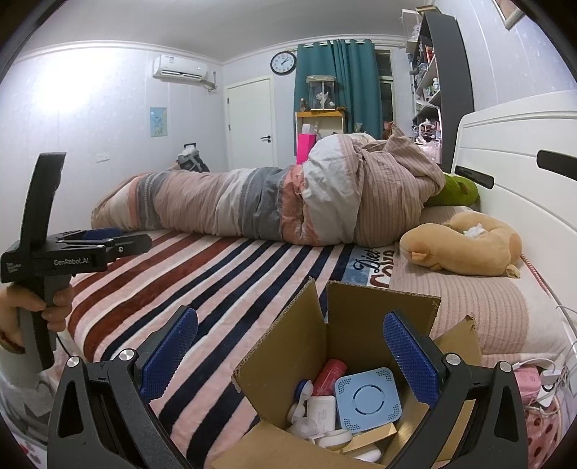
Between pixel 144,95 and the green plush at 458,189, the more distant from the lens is pixel 144,95.
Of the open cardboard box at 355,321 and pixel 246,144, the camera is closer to the open cardboard box at 355,321.
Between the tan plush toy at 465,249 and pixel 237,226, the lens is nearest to the tan plush toy at 465,249.
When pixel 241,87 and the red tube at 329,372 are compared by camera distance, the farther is pixel 241,87.
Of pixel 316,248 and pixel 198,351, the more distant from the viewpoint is pixel 316,248.
